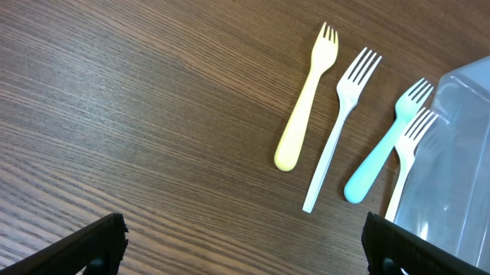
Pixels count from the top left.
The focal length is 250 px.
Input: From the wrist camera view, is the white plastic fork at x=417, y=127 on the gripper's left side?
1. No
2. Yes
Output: 1. No
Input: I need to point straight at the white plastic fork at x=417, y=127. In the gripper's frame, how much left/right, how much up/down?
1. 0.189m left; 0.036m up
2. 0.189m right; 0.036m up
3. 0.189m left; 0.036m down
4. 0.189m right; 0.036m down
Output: 4. 0.189m right; 0.036m down
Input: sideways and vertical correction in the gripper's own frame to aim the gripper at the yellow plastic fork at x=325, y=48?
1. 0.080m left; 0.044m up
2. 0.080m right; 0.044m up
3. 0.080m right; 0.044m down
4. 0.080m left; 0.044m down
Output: 2. 0.080m right; 0.044m up
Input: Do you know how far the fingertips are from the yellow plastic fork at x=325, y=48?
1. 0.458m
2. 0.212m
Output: 2. 0.212m
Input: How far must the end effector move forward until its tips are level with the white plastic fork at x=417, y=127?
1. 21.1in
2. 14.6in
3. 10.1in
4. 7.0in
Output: 4. 7.0in
